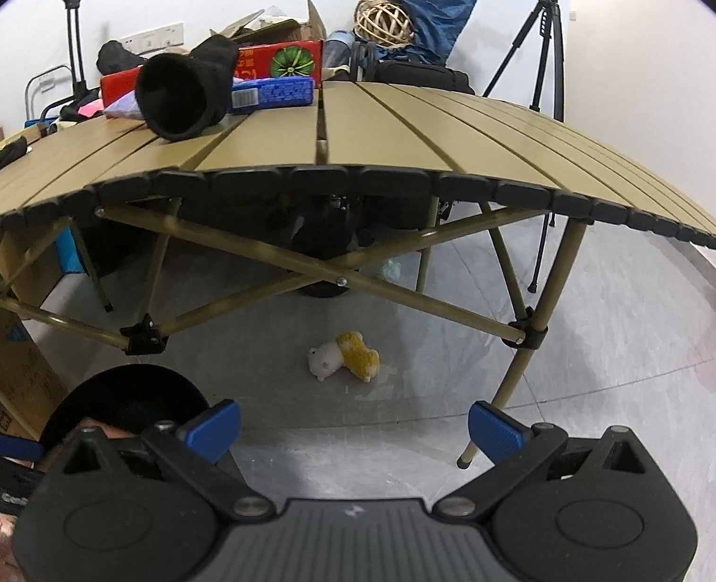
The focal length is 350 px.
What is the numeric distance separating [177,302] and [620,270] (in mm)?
1507

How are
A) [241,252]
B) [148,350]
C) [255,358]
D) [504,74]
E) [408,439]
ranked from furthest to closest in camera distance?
[504,74] > [255,358] > [408,439] > [148,350] > [241,252]

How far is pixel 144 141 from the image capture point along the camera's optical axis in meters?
0.196

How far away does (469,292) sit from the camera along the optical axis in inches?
35.02

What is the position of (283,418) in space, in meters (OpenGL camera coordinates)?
(-0.132, -0.223, -0.576)

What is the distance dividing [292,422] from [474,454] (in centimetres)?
31.4

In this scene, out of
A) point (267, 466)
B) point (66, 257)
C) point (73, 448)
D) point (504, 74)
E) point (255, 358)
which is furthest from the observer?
point (504, 74)

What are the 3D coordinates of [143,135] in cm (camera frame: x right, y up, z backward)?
(-16.9, 12.8, -22.0)

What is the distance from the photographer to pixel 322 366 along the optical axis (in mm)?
630

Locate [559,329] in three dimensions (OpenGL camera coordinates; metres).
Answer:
(0.522, -0.090, -0.794)

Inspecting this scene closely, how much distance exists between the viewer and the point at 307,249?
758 mm

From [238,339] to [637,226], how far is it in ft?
2.357

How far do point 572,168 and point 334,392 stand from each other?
548 millimetres

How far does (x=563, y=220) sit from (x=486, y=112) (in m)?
1.255

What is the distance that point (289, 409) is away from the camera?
593 millimetres

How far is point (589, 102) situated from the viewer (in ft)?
4.985

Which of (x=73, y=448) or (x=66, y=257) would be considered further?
(x=66, y=257)

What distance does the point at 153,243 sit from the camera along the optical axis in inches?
40.76

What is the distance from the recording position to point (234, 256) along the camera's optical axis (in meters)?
0.973

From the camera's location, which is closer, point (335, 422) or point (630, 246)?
point (335, 422)

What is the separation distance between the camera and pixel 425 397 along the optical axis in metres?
0.628

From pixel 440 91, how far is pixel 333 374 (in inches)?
22.15

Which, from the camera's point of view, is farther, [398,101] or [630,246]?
[630,246]
